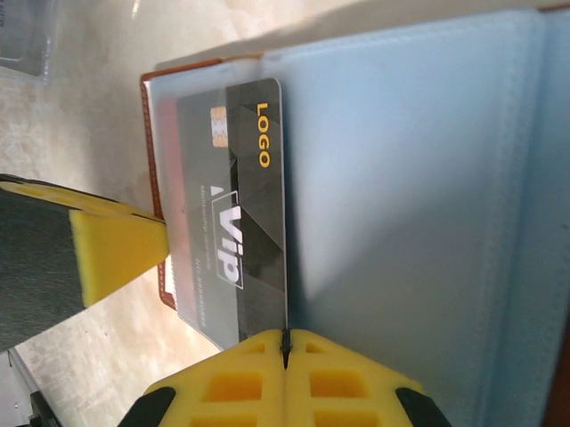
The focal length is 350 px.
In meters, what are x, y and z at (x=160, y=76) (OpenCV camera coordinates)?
(-0.049, -0.056, 0.137)

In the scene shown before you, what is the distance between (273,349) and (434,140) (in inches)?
2.18

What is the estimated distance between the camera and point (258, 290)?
0.10 metres

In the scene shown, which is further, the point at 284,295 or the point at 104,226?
the point at 104,226

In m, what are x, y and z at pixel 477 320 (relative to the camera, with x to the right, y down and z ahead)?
(0.037, 0.020, 0.067)

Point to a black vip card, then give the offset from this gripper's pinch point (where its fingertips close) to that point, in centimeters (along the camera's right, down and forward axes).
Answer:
(232,205), offset (-1.6, -3.9, 0.9)

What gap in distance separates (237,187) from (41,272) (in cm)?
7.8

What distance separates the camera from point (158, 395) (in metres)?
0.06

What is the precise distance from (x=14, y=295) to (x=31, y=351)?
1.455ft

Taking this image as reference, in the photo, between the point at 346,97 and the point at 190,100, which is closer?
the point at 346,97

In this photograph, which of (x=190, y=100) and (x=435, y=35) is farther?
(x=190, y=100)

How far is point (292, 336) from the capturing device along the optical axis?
85mm

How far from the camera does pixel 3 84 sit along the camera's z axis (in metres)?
0.34

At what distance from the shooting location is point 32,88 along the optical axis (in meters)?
0.27

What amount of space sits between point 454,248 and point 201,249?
0.08m

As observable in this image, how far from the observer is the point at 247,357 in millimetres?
75

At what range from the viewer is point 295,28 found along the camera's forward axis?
0.314 ft

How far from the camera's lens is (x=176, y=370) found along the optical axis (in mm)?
177

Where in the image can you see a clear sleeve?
[401,178]
